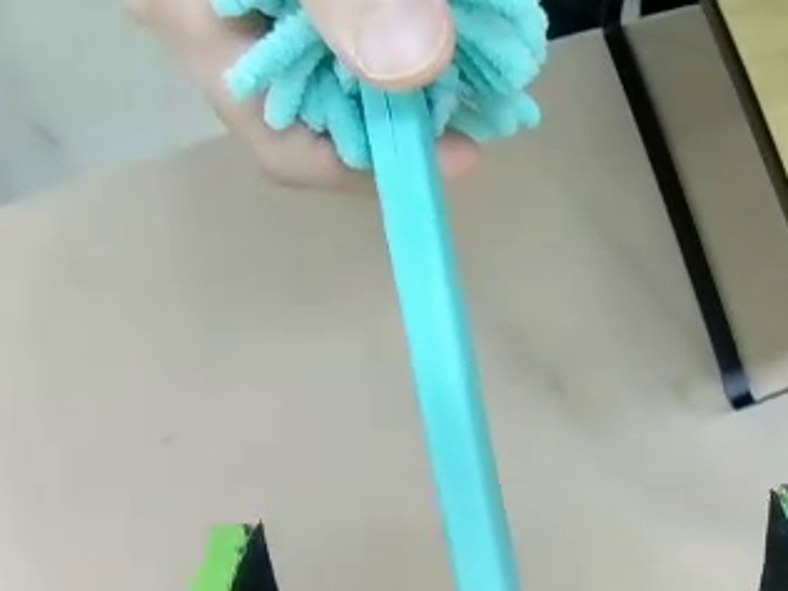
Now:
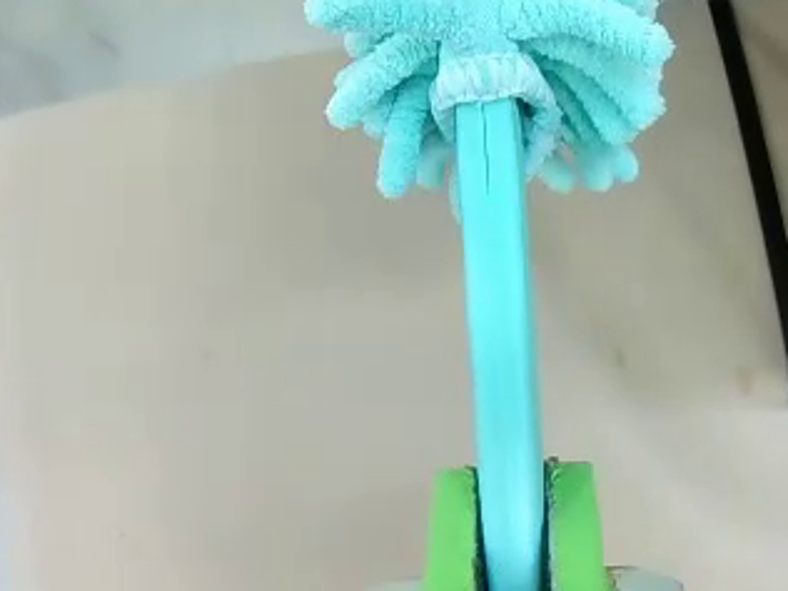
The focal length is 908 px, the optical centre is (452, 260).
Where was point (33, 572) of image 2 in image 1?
out of view
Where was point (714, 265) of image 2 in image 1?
[638, 286]
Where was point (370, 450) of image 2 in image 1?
[333, 501]
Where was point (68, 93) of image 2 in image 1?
[18, 191]
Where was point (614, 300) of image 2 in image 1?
[546, 331]
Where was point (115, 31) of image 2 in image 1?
[57, 124]
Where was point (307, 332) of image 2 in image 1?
[261, 398]
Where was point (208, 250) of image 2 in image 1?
[159, 331]
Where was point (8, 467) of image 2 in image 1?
out of view
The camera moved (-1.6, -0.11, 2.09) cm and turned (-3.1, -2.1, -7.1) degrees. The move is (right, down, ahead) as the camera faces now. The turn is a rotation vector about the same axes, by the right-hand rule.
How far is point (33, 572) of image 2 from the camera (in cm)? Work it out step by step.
In image 1: out of view, so can't triangulate
Depth by eye ≈ 40.5 cm
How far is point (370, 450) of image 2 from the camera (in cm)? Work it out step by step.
In image 1: (333, 501)
Lens distortion: too large to triangulate
Depth by eye ≈ 40.2 cm
